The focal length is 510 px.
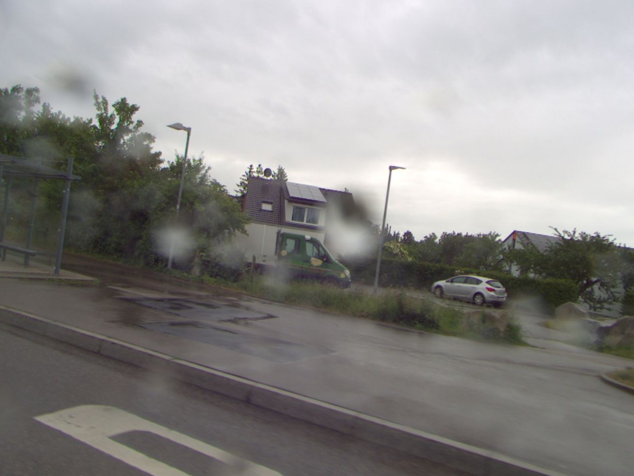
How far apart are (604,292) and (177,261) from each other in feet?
107

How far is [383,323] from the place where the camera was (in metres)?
11.1

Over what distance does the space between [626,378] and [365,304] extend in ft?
19.9

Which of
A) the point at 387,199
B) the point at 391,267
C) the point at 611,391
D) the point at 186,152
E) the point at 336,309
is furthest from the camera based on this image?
the point at 391,267

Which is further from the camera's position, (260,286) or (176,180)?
(176,180)

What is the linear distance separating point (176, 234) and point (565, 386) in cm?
1269

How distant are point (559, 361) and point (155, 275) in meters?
11.8

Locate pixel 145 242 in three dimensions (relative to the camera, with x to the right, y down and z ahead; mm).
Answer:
(-5717, 144, 16600)

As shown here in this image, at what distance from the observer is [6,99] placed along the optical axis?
30.6 m

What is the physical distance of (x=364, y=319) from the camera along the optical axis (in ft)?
37.8

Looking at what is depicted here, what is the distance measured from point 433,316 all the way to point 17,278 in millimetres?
8915

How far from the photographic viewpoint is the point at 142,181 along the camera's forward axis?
16455mm

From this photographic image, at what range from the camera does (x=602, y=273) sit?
30863 millimetres

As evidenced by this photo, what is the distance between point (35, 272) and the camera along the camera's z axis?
1144cm

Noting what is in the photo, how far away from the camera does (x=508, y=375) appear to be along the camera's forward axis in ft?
21.6

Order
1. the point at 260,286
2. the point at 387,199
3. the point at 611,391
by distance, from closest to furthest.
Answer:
the point at 611,391
the point at 260,286
the point at 387,199

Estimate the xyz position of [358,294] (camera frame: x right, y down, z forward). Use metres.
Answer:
(1.02, 1.38, 12.83)

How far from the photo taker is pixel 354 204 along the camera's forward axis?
151 feet

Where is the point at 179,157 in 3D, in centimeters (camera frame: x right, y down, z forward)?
(-489, -273, 1778)

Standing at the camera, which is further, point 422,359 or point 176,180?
point 176,180

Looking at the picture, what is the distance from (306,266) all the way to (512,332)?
1104 centimetres

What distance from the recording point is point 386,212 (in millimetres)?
19069

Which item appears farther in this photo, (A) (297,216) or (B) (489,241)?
(B) (489,241)
